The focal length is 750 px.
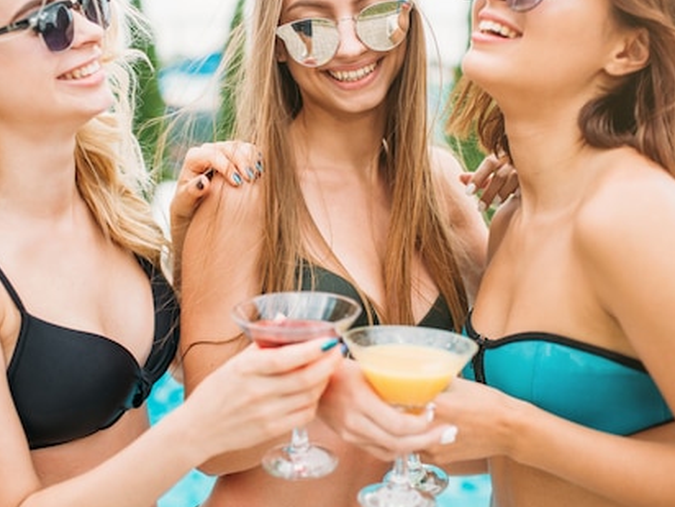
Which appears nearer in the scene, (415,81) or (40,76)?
(40,76)

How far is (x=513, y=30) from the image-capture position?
6.91 ft

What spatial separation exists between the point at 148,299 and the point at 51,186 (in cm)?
48

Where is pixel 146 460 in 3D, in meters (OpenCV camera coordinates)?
(-0.44, 0.48, 1.74)

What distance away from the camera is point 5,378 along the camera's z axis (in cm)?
188

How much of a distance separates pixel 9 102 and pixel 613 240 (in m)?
1.60

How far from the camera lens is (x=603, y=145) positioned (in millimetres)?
2061

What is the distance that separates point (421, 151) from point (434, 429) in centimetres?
123

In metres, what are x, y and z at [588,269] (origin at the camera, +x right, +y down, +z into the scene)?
(0.62, 0.04, 1.91)

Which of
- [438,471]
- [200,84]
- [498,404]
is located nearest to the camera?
[498,404]

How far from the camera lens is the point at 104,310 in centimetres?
226

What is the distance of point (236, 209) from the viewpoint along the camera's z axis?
8.01ft

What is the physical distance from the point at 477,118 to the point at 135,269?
4.36 ft

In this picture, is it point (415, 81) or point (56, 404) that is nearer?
point (56, 404)

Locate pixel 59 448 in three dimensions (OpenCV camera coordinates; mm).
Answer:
(-811, 569, 2170)

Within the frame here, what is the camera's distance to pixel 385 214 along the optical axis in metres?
2.75

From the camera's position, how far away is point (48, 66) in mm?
2012

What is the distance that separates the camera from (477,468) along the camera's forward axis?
9.29 ft

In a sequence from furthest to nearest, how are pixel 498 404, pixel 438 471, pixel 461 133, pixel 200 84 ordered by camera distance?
pixel 200 84
pixel 461 133
pixel 438 471
pixel 498 404

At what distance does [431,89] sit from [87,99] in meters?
1.36

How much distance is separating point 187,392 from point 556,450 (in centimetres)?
125

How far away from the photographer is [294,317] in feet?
6.03

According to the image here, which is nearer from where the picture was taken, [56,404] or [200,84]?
[56,404]
